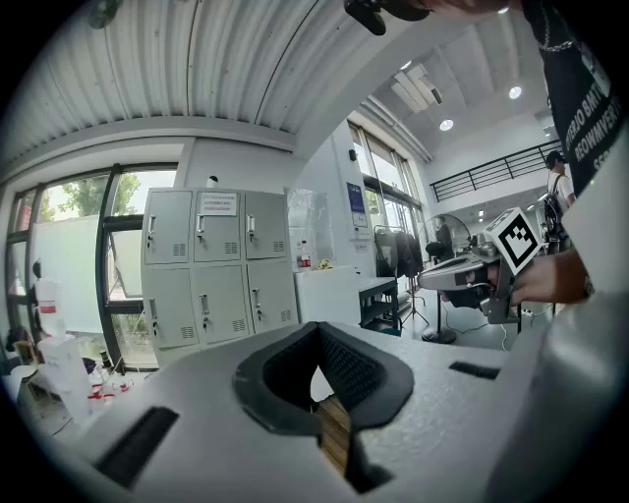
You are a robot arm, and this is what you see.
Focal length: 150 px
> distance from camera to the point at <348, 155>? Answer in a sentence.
Seen from the camera, the point at <348, 155> lies at a depth of 87.5 inches.
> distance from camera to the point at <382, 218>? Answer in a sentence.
Seen from the camera, the point at <382, 218> lies at a depth of 115.3 inches.
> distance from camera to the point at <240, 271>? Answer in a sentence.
Seen from the camera, the point at <240, 271> lies at a depth of 31.8 inches.
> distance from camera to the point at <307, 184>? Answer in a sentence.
Seen from the camera, the point at <307, 184> lies at a depth of 66.7 inches.
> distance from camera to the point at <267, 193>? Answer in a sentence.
Seen from the camera, the point at <267, 193> lies at a depth of 37.7 inches.
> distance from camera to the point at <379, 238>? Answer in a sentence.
Seen from the camera, the point at <379, 238> lies at a depth of 84.5 inches.
